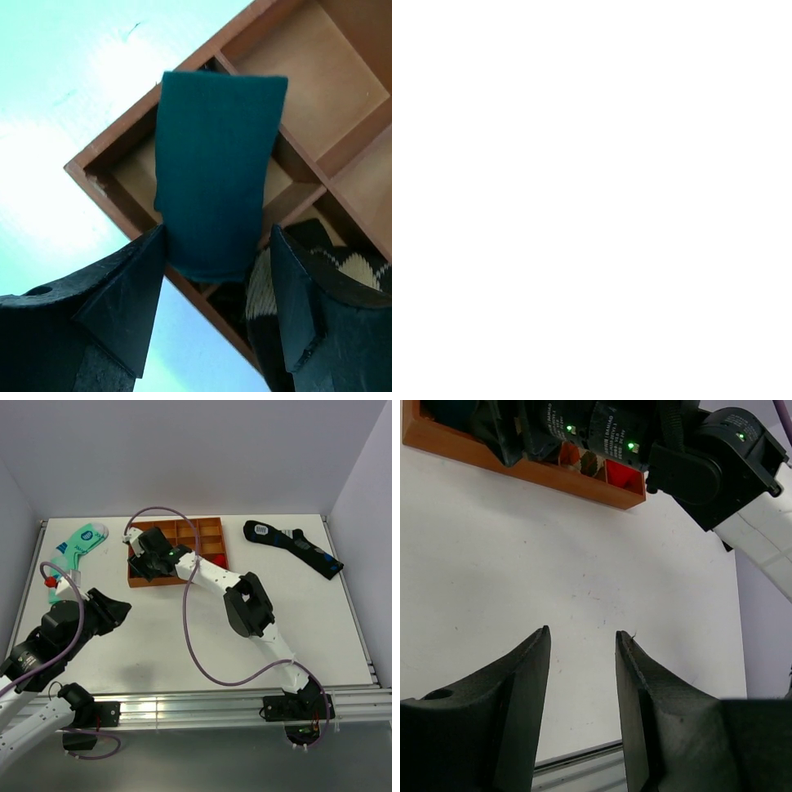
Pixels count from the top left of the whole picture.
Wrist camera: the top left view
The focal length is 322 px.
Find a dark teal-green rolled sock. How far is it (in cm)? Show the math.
Pixel: (218, 171)
Endpoints: (193, 280), (226, 75)
Apparent size = √((226 - 193)² + (280 - 75)²) = 208 px
Actual size ≈ 8.9 cm
Depth = focal length × actual size / apparent size = 322 × 8.9 / 208 = 13.8 cm
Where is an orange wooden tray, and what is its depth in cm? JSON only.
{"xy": [124, 135], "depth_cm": 14.8}
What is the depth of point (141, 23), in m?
0.185
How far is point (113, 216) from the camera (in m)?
0.147
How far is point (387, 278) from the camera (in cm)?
15.0
